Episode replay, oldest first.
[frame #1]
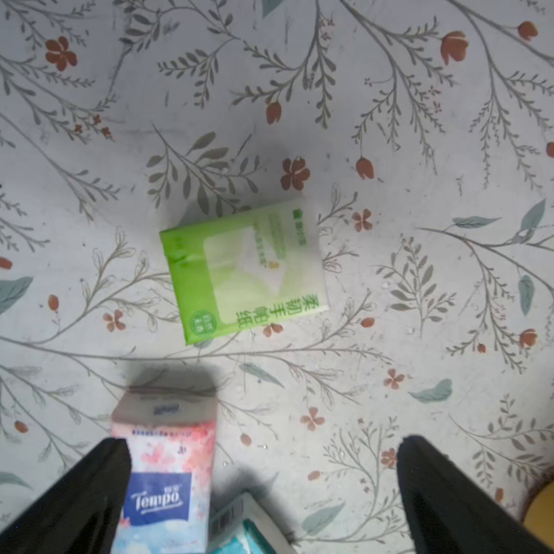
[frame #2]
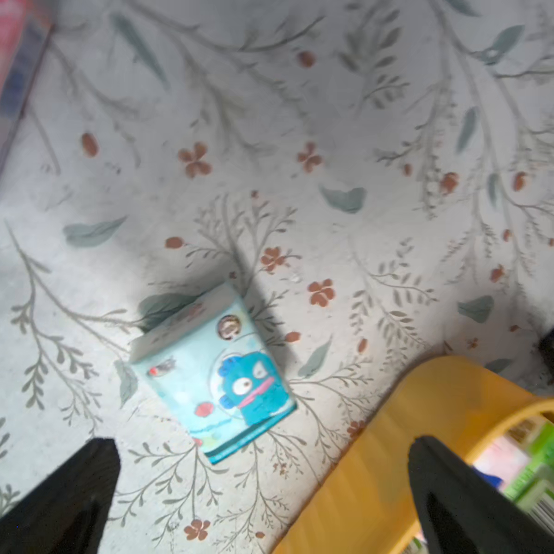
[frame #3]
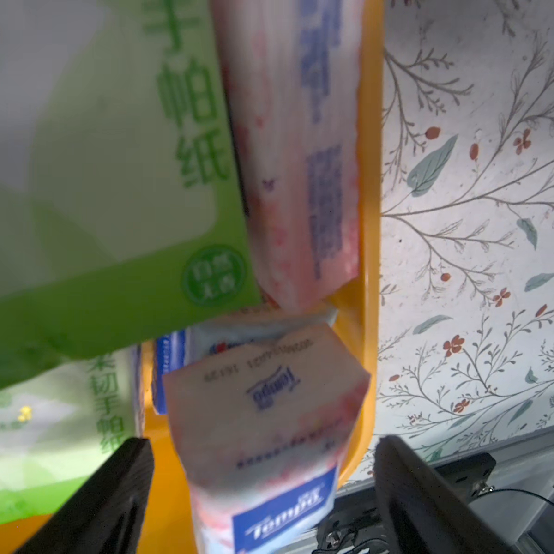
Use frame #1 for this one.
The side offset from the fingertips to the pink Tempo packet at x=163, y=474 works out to 47 millimetres left.
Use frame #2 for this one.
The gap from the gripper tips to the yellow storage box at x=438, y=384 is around 141 millimetres.
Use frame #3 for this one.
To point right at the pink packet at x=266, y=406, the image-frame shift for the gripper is up.
